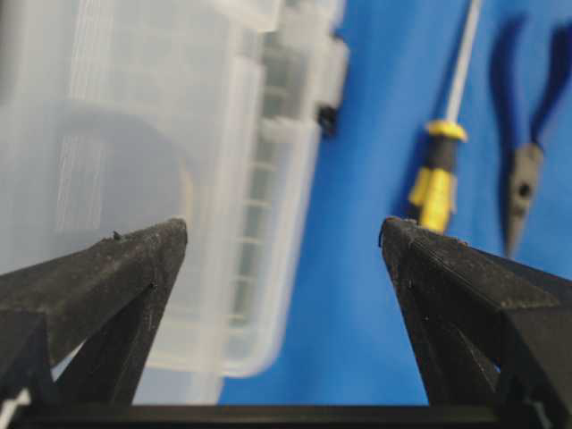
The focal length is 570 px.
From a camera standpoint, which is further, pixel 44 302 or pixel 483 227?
pixel 483 227

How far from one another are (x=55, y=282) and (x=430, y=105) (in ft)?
1.008

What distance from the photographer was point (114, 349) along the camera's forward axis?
132 millimetres

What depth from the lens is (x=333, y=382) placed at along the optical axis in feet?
1.199

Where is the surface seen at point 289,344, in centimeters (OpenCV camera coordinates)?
(0.9, 8.5, 36.3)

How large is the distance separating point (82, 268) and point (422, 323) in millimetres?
78

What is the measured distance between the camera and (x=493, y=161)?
374 mm

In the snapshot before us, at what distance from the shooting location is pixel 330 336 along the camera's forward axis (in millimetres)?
365

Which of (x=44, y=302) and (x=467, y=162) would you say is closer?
(x=44, y=302)

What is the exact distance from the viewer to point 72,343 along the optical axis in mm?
100

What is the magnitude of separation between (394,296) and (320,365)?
6.5 centimetres

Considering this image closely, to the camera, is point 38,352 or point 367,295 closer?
point 38,352

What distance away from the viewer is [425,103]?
14.43 inches

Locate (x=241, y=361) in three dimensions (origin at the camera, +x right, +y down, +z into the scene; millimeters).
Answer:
(-18, 79, 298)

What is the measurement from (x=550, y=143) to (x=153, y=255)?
0.324 meters

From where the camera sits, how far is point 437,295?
4.71 inches

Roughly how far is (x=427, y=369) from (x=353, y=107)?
0.257 metres

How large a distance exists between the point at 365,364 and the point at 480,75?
0.668ft

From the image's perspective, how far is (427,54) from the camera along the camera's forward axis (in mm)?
365

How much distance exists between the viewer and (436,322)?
135mm

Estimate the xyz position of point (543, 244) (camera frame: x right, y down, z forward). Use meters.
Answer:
(0.179, 0.022, 0.379)
